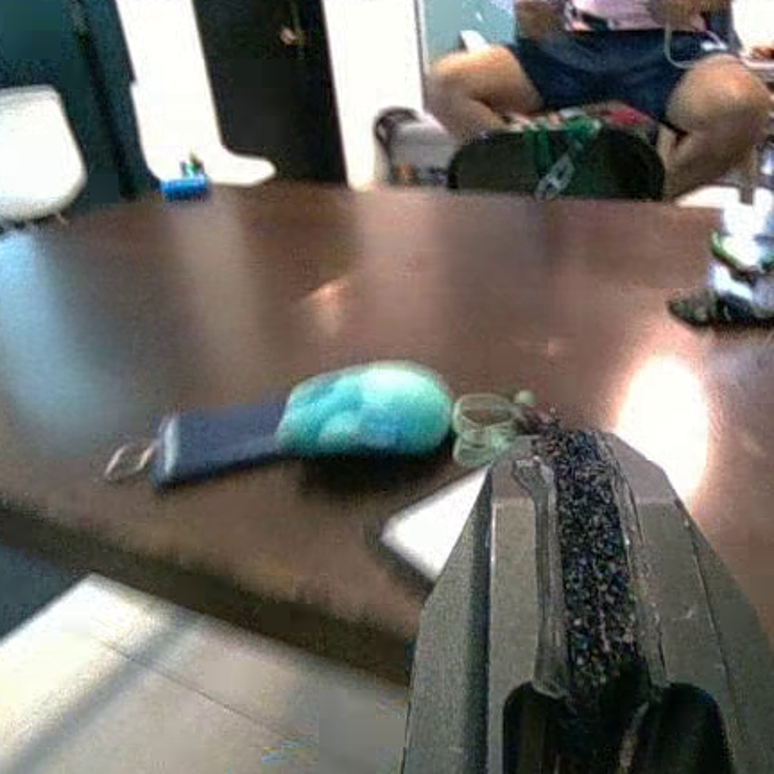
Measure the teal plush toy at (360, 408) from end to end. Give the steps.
Real span: about 8.3 cm
Edge pixels: (285, 410), (450, 407)
Span in the image = sqrt((450 - 285)^2 + (410 - 407)^2) = 165 px
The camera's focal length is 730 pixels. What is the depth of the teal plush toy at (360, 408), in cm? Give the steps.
Depth = focal length * real span / span in the image = 730 * 8.3 / 165 = 36.7 cm
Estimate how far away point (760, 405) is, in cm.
40.3
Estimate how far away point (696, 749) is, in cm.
6.7
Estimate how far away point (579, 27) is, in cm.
137.0
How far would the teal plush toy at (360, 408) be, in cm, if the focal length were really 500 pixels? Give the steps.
Depth = focal length * real span / span in the image = 500 * 8.3 / 165 = 25.2 cm
